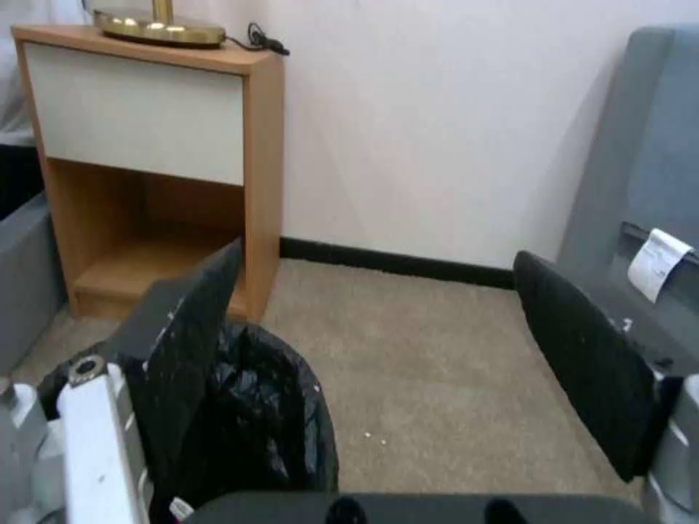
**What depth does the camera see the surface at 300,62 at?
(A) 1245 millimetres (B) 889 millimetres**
(B) 889 millimetres

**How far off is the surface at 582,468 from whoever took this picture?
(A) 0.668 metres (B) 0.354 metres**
(A) 0.668 metres

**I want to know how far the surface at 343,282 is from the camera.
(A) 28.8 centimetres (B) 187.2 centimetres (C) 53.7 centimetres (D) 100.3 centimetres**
(D) 100.3 centimetres

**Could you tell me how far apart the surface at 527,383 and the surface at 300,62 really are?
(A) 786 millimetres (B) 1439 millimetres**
(A) 786 millimetres

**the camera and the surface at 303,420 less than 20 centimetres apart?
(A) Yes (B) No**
(B) No

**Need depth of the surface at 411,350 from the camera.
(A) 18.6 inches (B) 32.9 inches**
(B) 32.9 inches

